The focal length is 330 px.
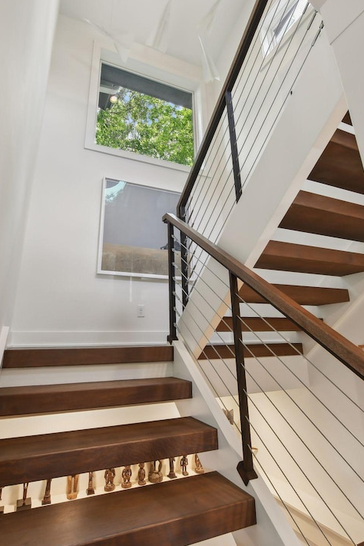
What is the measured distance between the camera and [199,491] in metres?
1.43

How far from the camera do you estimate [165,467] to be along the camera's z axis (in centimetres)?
306

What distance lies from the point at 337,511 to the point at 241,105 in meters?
3.60

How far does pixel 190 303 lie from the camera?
2.28 m

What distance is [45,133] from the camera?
3.05 meters

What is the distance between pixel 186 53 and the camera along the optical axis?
13.1ft

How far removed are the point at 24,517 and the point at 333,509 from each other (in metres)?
2.42

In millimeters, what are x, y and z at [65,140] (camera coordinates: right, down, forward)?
(-1165, -1327, 3122)

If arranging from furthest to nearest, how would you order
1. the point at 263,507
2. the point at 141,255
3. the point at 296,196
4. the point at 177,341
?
the point at 141,255 > the point at 177,341 > the point at 296,196 > the point at 263,507

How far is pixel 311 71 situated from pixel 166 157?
8.30 ft

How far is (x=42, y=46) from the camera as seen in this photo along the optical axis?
1.89 m

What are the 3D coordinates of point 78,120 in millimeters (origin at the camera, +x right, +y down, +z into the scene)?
(-1084, -1607, 3252)

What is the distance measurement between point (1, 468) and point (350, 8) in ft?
6.41

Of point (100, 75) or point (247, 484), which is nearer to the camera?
point (247, 484)

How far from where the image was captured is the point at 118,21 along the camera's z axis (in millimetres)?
3530

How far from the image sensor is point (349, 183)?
173 cm

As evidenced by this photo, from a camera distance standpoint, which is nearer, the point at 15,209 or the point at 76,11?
the point at 15,209

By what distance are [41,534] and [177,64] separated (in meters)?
4.56

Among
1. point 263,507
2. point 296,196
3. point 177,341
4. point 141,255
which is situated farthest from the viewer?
point 141,255

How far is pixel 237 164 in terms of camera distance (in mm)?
1890

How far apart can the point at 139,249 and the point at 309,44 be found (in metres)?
2.24

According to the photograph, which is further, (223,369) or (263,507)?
(223,369)

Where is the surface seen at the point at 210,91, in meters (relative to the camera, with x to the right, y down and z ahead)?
(0.38, -2.41, 4.12)
